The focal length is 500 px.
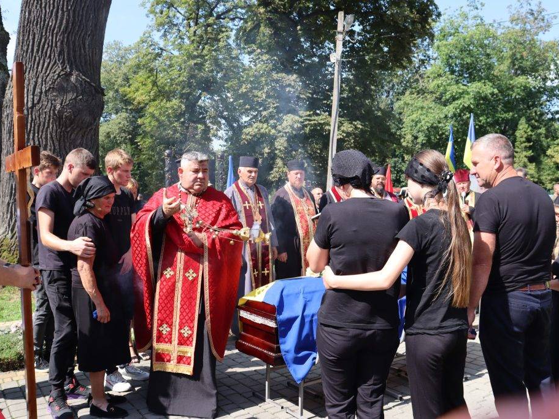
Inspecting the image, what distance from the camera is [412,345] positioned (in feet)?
9.28

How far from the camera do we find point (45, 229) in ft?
13.4

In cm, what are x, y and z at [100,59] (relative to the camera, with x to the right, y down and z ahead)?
(-248, -207, 689)

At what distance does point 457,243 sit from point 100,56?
599 cm

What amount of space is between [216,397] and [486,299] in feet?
7.45

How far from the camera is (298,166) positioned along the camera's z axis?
7.79 metres

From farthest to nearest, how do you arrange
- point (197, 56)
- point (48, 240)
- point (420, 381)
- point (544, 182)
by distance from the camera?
point (544, 182) > point (197, 56) > point (48, 240) > point (420, 381)

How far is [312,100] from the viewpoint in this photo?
23175mm

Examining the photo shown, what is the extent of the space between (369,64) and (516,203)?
21485 millimetres

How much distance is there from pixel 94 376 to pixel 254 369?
1.78 meters

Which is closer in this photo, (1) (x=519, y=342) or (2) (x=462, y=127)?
(1) (x=519, y=342)

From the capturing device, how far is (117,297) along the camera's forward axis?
3.96 m

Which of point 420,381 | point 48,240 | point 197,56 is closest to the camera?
point 420,381

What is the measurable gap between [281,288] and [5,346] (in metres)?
3.23

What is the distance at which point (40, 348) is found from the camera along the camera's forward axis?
496cm

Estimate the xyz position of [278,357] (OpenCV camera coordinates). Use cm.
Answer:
(-1, 120, 405)

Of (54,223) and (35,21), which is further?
(35,21)

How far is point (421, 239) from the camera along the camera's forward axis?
8.96 ft

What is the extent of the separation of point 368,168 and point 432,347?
1075 millimetres

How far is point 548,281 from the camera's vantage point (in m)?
3.25

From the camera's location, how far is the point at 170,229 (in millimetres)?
4260

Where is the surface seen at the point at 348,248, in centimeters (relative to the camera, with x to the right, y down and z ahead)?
(40, 22, 288)

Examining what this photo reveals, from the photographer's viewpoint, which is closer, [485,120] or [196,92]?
[196,92]
